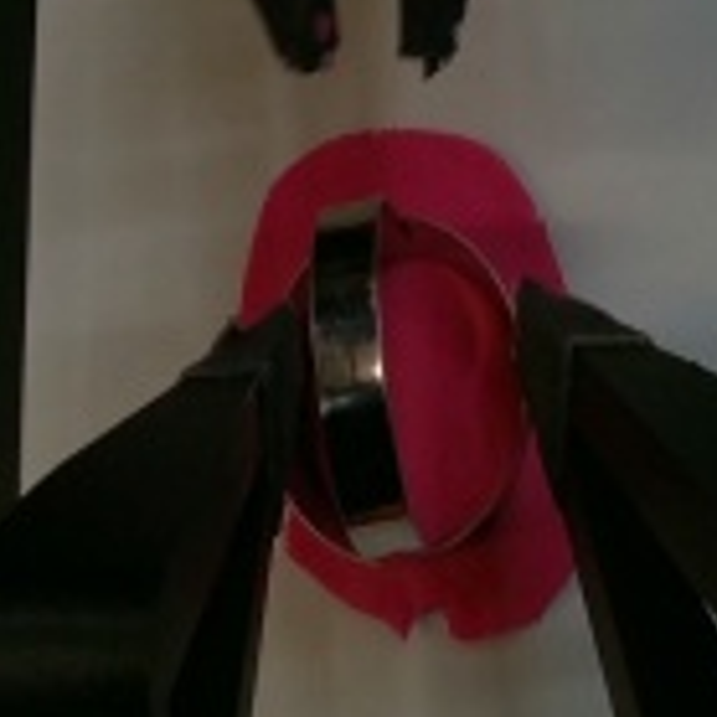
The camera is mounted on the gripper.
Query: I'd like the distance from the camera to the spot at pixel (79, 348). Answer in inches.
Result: 9
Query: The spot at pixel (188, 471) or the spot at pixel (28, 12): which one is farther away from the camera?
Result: spot at pixel (28, 12)
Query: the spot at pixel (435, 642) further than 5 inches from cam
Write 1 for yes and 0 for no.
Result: 1
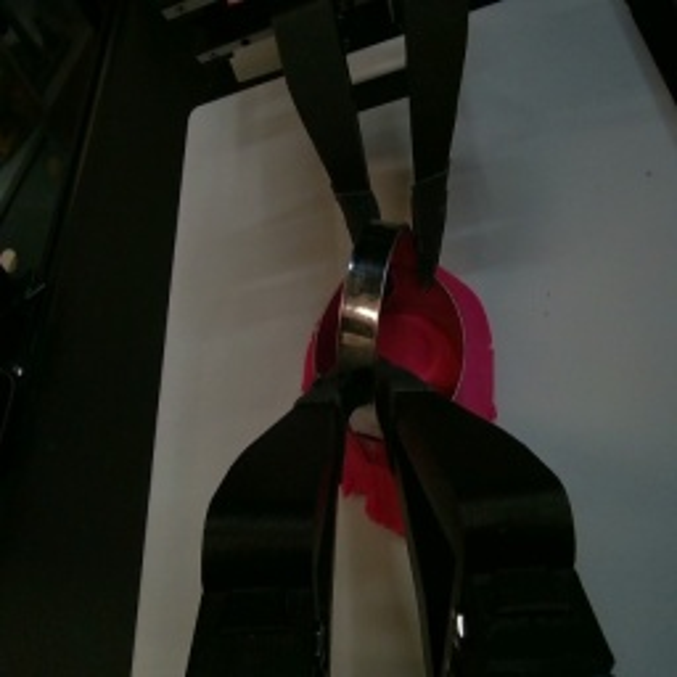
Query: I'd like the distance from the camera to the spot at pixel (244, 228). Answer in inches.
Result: 10
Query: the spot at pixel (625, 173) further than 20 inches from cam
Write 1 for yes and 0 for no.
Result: 0
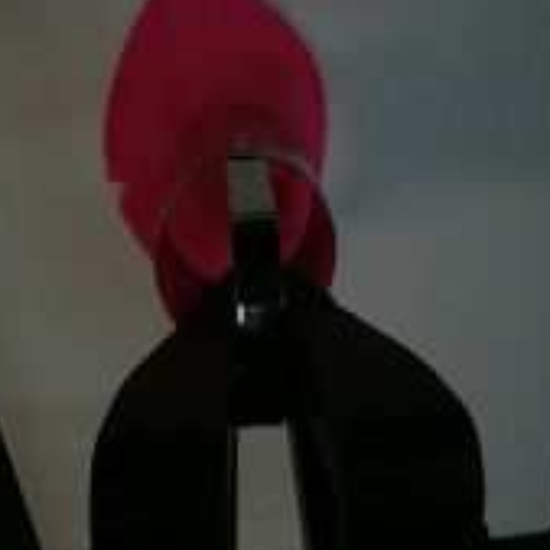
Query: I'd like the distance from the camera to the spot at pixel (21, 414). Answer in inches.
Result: 9
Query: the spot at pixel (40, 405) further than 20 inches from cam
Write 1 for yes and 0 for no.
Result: 0
